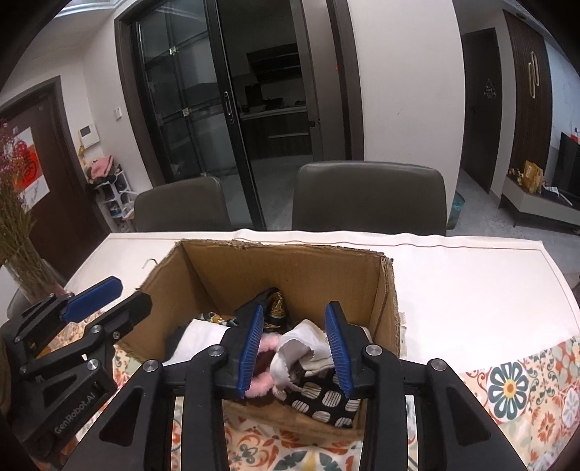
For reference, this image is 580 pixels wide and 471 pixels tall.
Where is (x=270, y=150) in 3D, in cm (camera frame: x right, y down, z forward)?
(-34.6, -146.7, 307.1)

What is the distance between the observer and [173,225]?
1.949 feet

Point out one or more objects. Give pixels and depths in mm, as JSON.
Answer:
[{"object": "black-and-white patterned pouch", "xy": [323, 399], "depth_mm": 184}, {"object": "crumpled white cloth", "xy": [305, 344], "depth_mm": 166}, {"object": "table", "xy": [471, 283], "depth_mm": 300}, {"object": "open cardboard box", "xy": [290, 268], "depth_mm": 222}]

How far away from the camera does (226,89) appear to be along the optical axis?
3.393 feet

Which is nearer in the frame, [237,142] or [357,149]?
[357,149]

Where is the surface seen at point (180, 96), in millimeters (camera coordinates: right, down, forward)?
(-760, -1028, 1095)

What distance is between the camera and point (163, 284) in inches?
8.56

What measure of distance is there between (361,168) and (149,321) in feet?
1.615

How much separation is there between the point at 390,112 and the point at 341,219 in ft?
2.714

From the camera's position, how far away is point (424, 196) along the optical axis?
0.440 m

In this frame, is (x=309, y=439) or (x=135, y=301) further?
(x=309, y=439)

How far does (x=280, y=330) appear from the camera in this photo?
9.57 inches

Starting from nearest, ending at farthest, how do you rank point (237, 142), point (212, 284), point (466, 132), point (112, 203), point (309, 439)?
point (309, 439) < point (212, 284) < point (237, 142) < point (112, 203) < point (466, 132)

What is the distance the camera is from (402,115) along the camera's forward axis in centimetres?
88.9

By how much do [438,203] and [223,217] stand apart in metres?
0.530

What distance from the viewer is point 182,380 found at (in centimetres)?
6.3

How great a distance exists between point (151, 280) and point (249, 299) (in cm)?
12.4

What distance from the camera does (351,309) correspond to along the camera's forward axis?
0.238 metres
